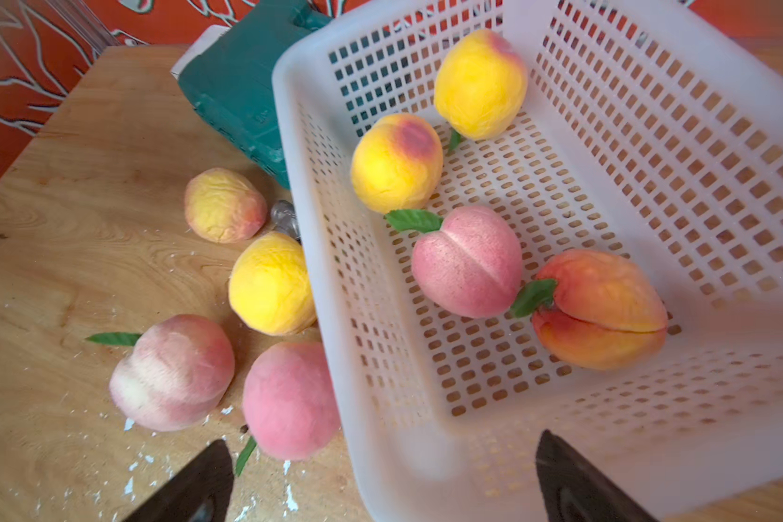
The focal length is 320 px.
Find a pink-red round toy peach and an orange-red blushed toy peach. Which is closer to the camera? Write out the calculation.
Pink-red round toy peach: at (171, 380), depth ≈ 23.0 cm
Orange-red blushed toy peach: at (599, 315), depth ≈ 18.3 cm
Comparison: 18.3 < 23.0
Closer to the camera: orange-red blushed toy peach
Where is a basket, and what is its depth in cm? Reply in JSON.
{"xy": [665, 157], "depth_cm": 21.9}
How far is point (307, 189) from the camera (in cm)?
20.0
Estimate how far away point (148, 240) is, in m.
0.366
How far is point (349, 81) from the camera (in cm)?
28.4
